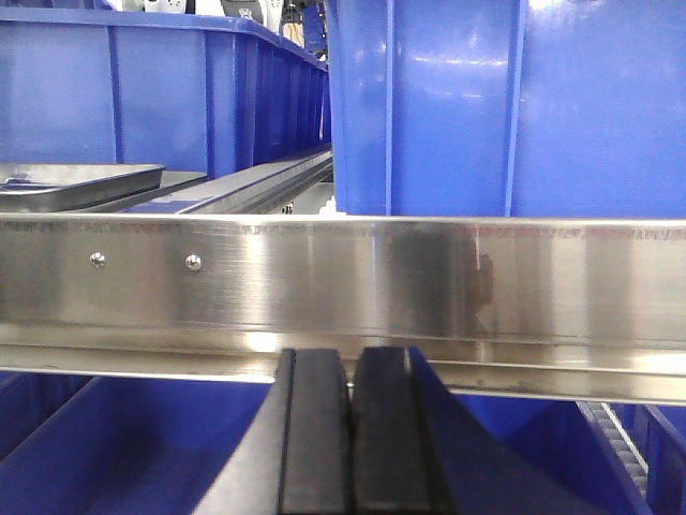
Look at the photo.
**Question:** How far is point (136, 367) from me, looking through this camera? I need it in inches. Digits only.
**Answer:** 11.9

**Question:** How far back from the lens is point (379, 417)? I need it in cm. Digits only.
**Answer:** 8.9

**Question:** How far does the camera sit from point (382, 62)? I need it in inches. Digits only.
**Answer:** 10.9

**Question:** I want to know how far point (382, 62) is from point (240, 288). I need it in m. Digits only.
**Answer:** 0.139

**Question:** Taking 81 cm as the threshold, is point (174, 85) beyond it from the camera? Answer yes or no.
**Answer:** no

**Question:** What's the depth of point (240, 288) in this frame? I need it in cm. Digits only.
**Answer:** 28.1

